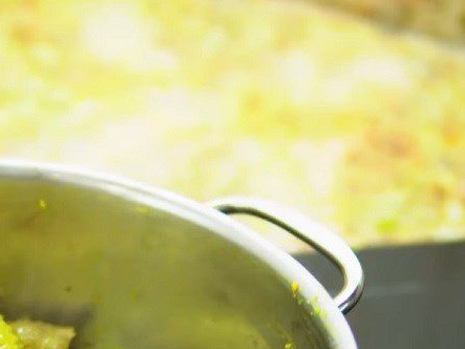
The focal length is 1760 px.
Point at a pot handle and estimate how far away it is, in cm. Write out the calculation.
Location: (309, 238)
Endpoints: (235, 196), (361, 282)
Span in the image = √((361 - 235)² + (282 - 196)²) = 153 px
True span ≈ 5.3 cm
Depth = focal length × true span / span in the image = 1760 × 5.3 / 153 = 61.0 cm
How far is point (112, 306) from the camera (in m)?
0.65
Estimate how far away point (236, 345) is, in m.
0.62
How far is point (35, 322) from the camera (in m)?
0.65
